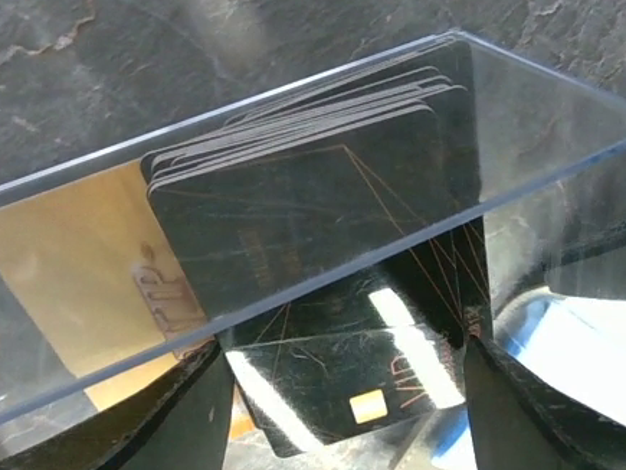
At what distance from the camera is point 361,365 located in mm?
132

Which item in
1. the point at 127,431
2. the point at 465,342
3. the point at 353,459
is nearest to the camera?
the point at 127,431

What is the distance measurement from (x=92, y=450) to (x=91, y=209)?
2.41 inches

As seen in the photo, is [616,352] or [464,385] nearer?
[464,385]

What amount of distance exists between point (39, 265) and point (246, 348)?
4.7 centimetres

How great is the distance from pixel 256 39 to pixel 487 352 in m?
0.079

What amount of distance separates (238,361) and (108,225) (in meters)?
0.039

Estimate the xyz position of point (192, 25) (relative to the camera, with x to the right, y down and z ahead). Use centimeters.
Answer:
(-2.2, -3.9, 12.1)

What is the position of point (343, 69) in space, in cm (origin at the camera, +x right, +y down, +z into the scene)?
(0.7, -3.5, 13.6)

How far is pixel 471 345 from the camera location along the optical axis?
5.40 inches

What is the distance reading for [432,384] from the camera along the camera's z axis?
13.7 centimetres

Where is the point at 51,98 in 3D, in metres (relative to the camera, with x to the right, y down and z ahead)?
(-0.048, -0.025, 0.119)

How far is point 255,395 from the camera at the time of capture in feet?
0.437

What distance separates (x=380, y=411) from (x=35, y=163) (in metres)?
0.087

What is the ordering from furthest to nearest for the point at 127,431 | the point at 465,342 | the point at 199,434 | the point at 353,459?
the point at 353,459
the point at 465,342
the point at 199,434
the point at 127,431

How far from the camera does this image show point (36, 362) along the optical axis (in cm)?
14.5

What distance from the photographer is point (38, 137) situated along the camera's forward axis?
0.399ft

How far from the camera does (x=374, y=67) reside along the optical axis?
138 mm

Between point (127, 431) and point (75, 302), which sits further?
point (75, 302)

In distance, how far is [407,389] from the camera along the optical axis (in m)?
0.136

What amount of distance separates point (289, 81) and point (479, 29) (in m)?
0.046

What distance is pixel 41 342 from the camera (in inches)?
5.64
